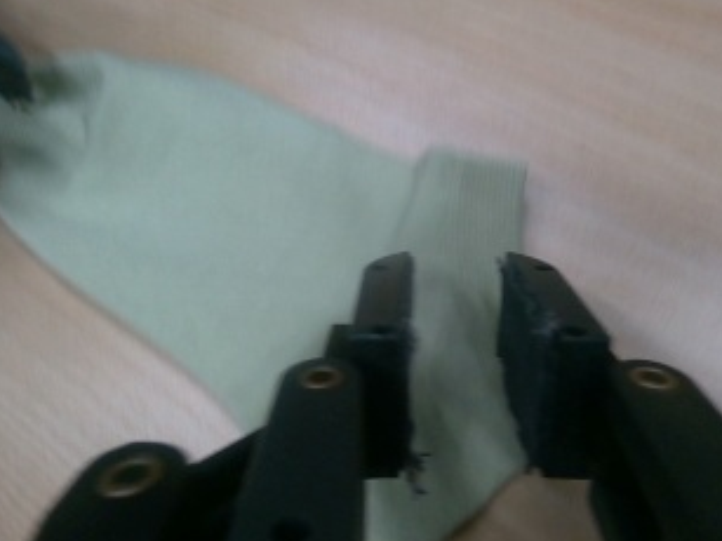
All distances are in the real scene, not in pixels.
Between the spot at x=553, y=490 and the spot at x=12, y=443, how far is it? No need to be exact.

Looks like 5 inches.

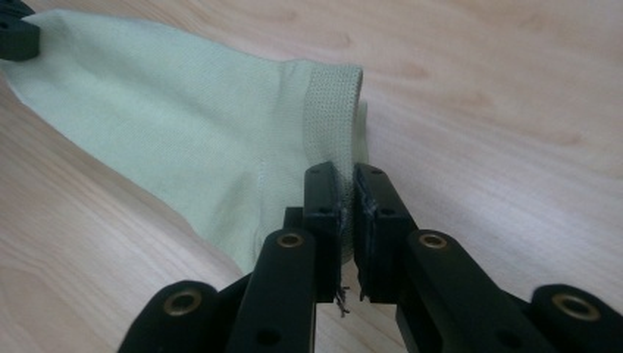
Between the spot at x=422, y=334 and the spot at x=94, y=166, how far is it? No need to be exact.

Looks like 8 inches.

